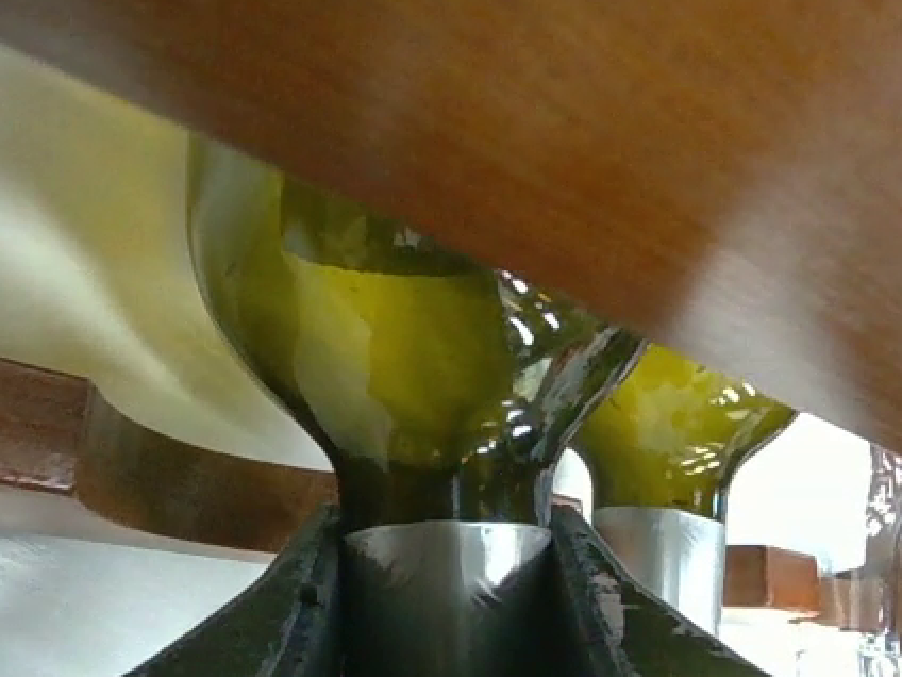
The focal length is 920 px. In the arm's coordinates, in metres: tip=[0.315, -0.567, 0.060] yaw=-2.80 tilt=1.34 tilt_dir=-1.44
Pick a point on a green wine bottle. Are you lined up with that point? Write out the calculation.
Green wine bottle: at (403, 354)
Spot straight below the gripper: (453, 524)
Error right in the image ≈ -0.035 m
Error up in the image ≈ 0.008 m
Image right, in the arm's axes = (cos(yaw), sin(yaw)) = (cos(-2.80), sin(-2.80)) = (-0.942, -0.335)
Image up, in the arm's axes = (-sin(yaw), cos(yaw)) = (0.335, -0.942)
Move = error right × image right + error up × image up = -0.035 × (-0.942, -0.335) + 0.008 × (0.335, -0.942) = (0.036, 0.004) m
Goal = tip + move = (0.315, -0.567) + (0.036, 0.004) = (0.351, -0.563) m
Distance to move = √(0.036² + 0.004²) = 0.036 m
Lined up (within 0.02 m)? 0.036 ≥ 0.02, so no
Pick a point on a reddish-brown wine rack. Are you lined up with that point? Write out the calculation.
Reddish-brown wine rack: at (613, 88)
Spot straight below the gripper: (453, 524)
Error right in the image ≈ -0.070 m (measured in the arm's xy plane; from this camera angle, the point appears right of the landing spot)
Error up in the image ≈ -0.010 m (measured in the arm's xy plane; from this camera angle, the point appears above the landing spot)
Image right, in the arm's axes = (cos(yaw), sin(yaw)) = (cos(-2.80), sin(-2.80)) = (-0.942, -0.335)
Image up, in the arm's axes = (-sin(yaw), cos(yaw)) = (0.335, -0.942)
Move = error right × image right + error up × image up = -0.070 × (-0.942, -0.335) + (-0.010) × (0.335, -0.942) = (0.063, 0.033) m
Goal = tip + move = (0.315, -0.567) + (0.063, 0.033) = (0.378, -0.534) m
Distance to move = √(0.063² + 0.033²) = 0.071 m
Lined up (within 0.02 m)? 0.071 ≥ 0.02, so no
